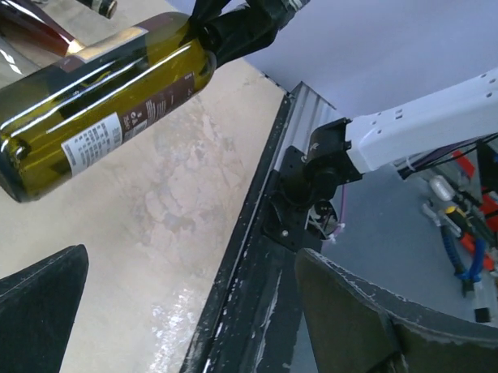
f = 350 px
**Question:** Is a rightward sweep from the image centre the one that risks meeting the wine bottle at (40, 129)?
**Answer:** No

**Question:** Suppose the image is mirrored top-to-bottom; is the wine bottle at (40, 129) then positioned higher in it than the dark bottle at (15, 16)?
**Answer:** Yes

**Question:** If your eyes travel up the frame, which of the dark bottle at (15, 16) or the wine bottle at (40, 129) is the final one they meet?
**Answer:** The dark bottle

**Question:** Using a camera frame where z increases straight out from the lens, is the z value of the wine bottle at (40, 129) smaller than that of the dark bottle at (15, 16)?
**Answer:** Yes

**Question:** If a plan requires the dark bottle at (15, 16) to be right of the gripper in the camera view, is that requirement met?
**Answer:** No

